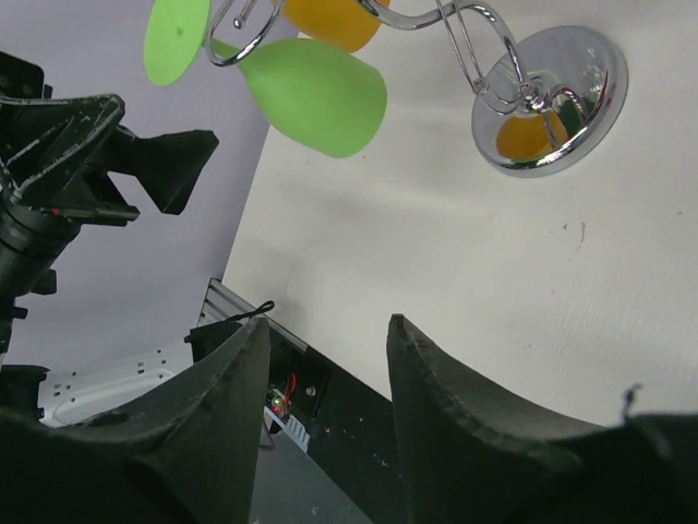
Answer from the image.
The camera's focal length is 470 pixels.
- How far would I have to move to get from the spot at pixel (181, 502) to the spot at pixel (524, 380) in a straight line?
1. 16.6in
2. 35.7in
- 1. 16.6in
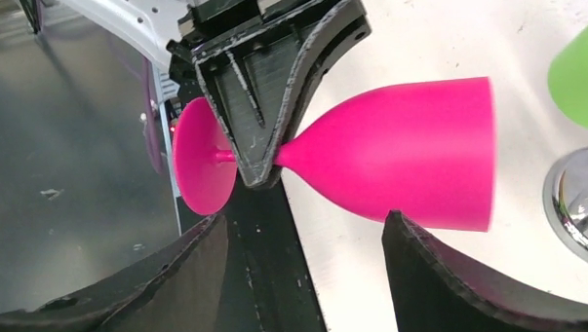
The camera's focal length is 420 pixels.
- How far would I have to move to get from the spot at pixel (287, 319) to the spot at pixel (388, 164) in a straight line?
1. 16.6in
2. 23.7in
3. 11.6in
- 3. 11.6in
